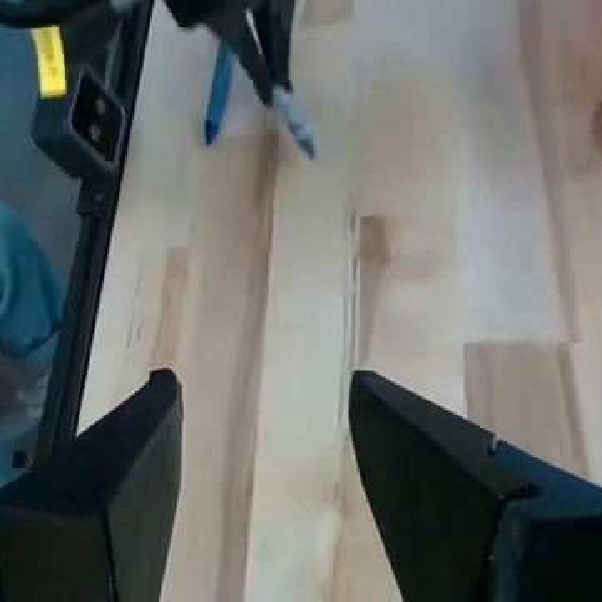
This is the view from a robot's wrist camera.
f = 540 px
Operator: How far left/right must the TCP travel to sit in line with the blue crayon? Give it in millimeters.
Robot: Left by 18 mm.
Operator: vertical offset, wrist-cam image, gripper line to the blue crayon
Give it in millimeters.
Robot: Up by 37 mm.
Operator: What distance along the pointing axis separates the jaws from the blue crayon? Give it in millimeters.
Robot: 228 mm.
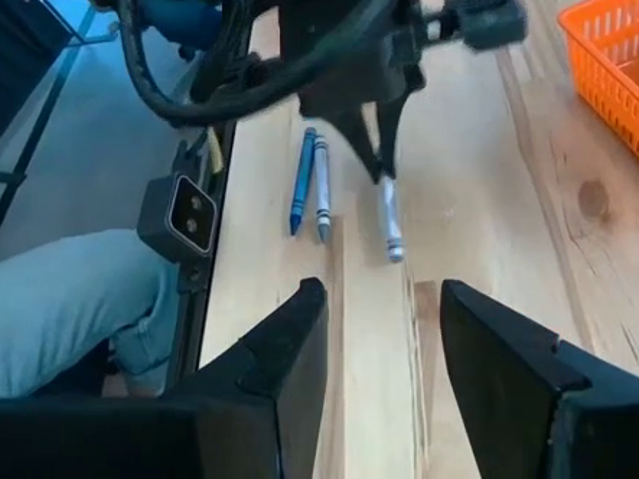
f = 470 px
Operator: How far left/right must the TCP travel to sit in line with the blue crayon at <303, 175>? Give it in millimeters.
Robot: Left by 42 mm.
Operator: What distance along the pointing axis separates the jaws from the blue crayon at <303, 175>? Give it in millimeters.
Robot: 234 mm.
